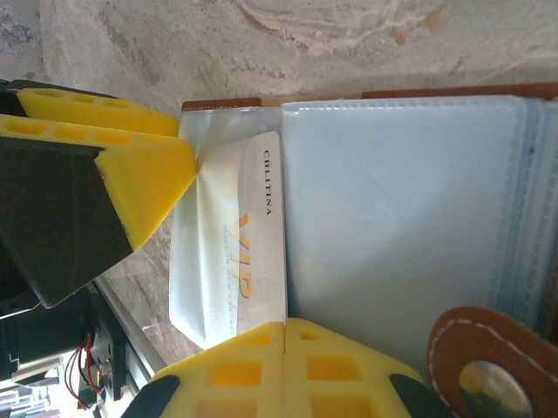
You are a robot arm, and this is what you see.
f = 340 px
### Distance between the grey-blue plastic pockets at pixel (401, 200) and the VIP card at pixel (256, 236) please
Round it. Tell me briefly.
Roughly 5 centimeters.

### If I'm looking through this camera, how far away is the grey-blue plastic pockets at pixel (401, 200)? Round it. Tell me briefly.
Its depth is about 7 centimeters.

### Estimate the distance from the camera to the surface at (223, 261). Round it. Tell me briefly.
Roughly 12 centimeters from the viewpoint.

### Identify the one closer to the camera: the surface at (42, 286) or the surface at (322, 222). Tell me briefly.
The surface at (322, 222), by the look of it.

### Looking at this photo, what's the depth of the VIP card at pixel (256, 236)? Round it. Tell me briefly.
Maybe 10 centimeters.

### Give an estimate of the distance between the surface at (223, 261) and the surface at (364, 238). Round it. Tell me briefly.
Around 6 centimeters.

